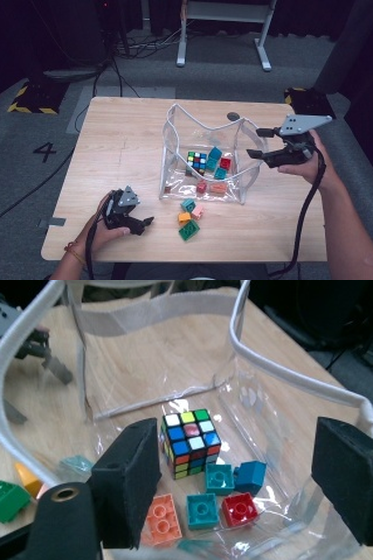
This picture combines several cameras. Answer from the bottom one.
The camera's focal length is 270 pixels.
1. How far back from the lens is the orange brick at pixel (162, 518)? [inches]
11 inches.
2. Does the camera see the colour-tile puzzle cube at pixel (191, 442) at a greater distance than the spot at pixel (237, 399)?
No.
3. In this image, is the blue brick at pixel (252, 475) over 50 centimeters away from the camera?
No.
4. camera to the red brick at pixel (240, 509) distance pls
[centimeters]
30 centimeters.
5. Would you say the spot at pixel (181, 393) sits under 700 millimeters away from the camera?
Yes.
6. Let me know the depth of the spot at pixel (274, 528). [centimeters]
30 centimeters.
